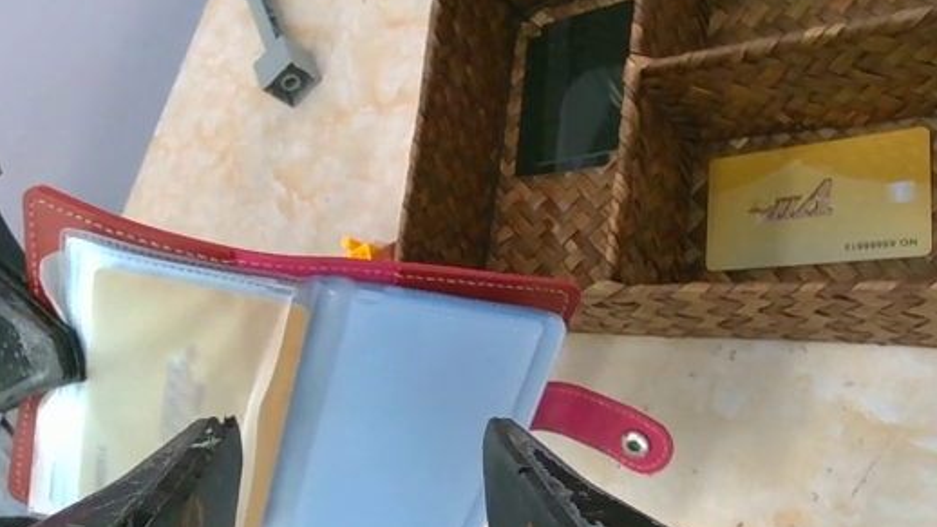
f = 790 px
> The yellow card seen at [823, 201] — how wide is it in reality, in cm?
Around 5.3 cm, I'd say.
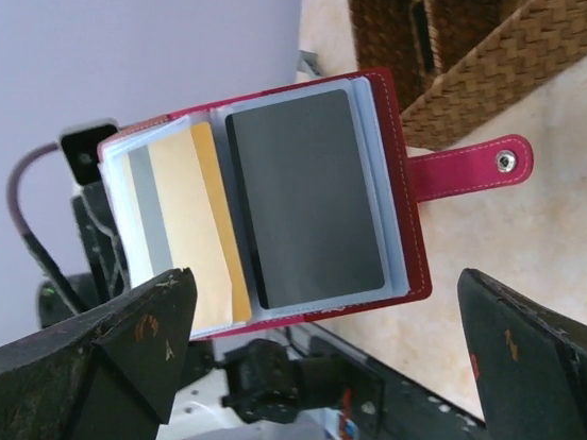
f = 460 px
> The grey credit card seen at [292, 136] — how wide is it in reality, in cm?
Around 5.3 cm, I'd say.
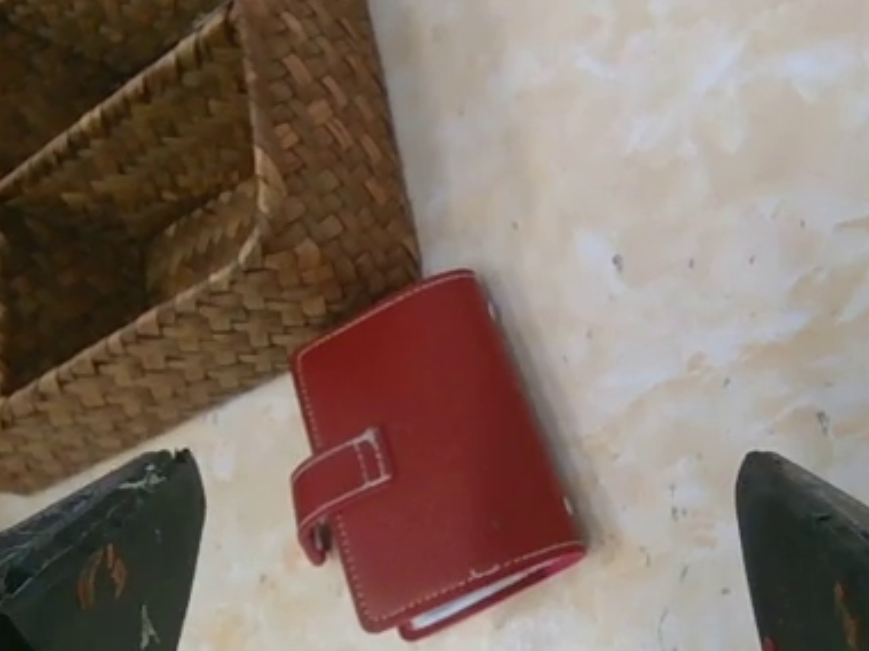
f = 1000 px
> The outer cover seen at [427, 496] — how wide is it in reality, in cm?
Around 8.5 cm, I'd say.
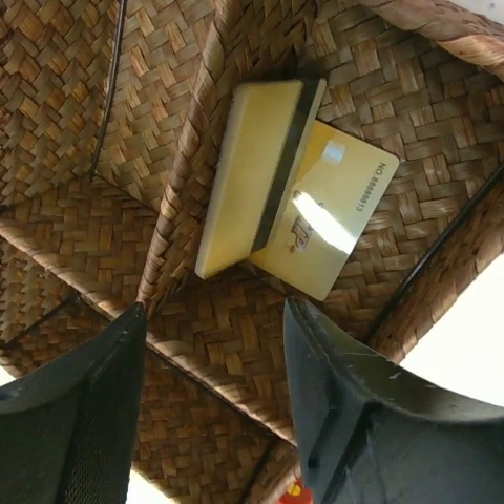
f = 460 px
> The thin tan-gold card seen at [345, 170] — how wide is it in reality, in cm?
Around 3.7 cm, I'd say.
